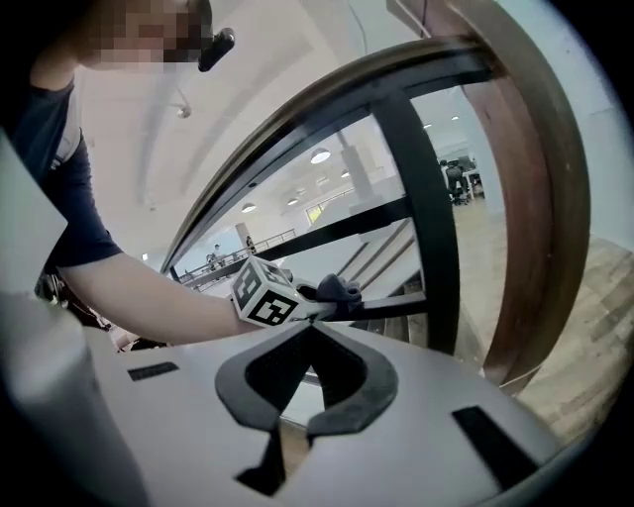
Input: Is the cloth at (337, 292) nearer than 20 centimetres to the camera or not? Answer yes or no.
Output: no
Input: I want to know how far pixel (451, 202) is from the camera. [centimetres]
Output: About 15.6 centimetres.
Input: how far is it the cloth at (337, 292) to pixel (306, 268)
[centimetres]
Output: Close to 190.0 centimetres.
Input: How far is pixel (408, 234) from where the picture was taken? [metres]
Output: Close to 1.419 metres.
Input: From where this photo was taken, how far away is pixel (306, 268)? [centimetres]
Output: Maybe 216.2 centimetres.
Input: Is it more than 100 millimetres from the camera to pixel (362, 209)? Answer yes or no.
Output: yes
